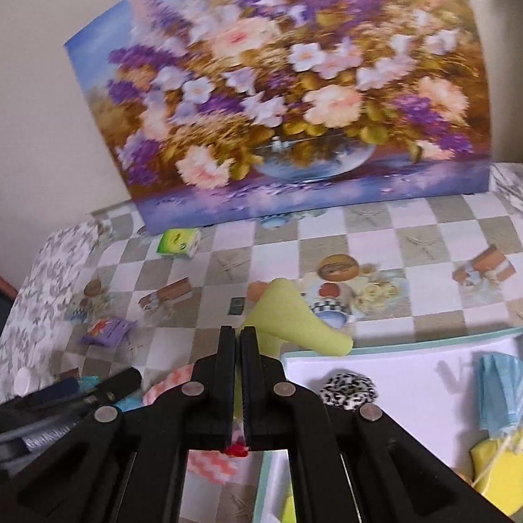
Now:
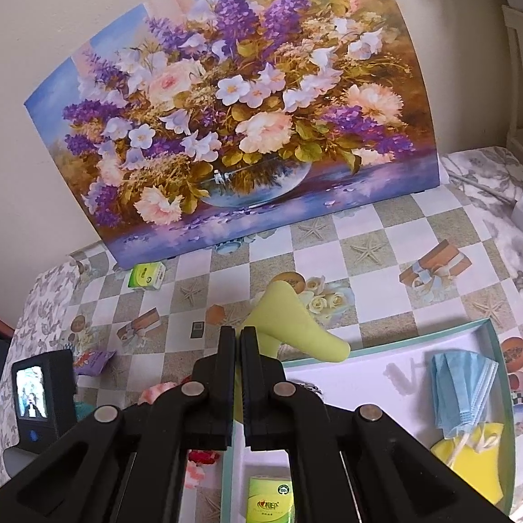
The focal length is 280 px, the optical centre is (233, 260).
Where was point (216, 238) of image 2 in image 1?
[262, 210]
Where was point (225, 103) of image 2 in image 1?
[296, 68]
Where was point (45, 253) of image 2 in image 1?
[62, 211]
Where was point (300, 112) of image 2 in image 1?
[371, 92]
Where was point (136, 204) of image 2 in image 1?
[178, 163]
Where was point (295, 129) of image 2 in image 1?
[364, 108]
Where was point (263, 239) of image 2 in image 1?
[313, 218]
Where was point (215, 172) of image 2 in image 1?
[274, 139]
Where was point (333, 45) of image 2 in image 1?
[411, 33]
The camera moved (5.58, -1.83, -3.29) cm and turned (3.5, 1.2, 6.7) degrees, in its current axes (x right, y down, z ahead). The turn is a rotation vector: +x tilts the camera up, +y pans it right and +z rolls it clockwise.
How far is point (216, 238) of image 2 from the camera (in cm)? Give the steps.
Same point in image 1: (262, 210)
Lens distortion: small
With the camera's turn undone = (262, 210) rotated by (-3.5, -1.2, -6.7) degrees = (251, 225)
Disparity in x = 251 − 216 = 35 px
Pixels from centre = 251 − 233 = 18 px
Depth = (focal length × move right − pixels from centre × move ahead) / disparity = (280 × 5.58 − 18 × (-3.29)) / 35 = (1562.4 − (-59.22)) / 35 = 1621.62 / 35 = 46.3 cm
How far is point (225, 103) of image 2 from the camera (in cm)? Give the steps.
Same point in image 1: (296, 68)
Lens distortion: too large to triangulate
Depth ≈ 32.8 cm
